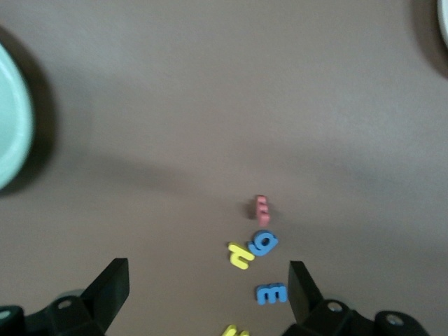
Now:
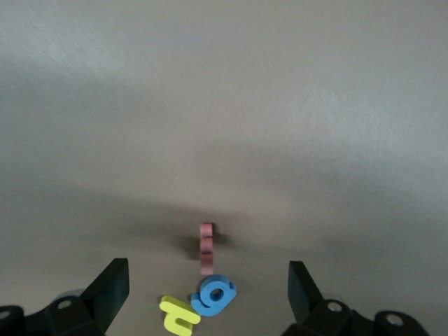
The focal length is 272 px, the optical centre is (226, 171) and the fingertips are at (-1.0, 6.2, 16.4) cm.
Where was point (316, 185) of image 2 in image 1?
[332, 173]
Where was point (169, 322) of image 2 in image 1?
[233, 258]
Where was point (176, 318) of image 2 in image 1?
[238, 256]
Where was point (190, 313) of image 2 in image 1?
[247, 253]
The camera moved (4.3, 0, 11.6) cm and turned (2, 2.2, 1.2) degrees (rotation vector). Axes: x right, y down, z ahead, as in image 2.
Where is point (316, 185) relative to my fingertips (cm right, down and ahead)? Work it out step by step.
In image 1: (332, 173)
Lens distortion: small
With the camera's turn undone = (332, 173) rotated by (-2, -2.2, -1.2) degrees = (320, 180)
Disparity in y = 180 - 185 = -5 px, too small to triangulate
Depth ~ 20.0 cm
Right of the camera = (x - centre x) * depth / focal length = (316 - 226) * 20.0 / 272 = 6.6 cm
Down from the camera = (y - centre y) * depth / focal length = (185 - 171) * 20.0 / 272 = 1.0 cm
From the fingertips = (right, down, depth) - fingertips = (6.6, 1.0, 20.0) - (-1.0, 6.2, 16.4) = (7.6, -5.2, 3.6) cm
Between the fingers? no
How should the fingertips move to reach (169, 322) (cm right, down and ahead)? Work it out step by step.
In image 1: (233, 258)
Lens distortion: small
With the camera's turn undone = (233, 258) rotated by (-2, -2.2, -1.2) degrees = (225, 268)
Disparity in x = 225 - 169 = 56 px
Pixels from centre = 225 - 226 = -1 px
Depth = (focal length * move right - pixels from centre * move ahead) / disparity = (272 * 4.3 - (-1) * 11.6) / 56 = (1169.6 - (-11.6)) / 56 = 1181.2 / 56 = 21.1 cm
Right of the camera ~ -4.5 cm
Down from the camera ~ 11.9 cm
From the fingertips = (right, down, depth) - fingertips = (-4.5, 11.9, 21.1) - (-1.0, 6.2, 16.4) = (-3.5, 5.7, 4.7) cm
Between the fingers? no
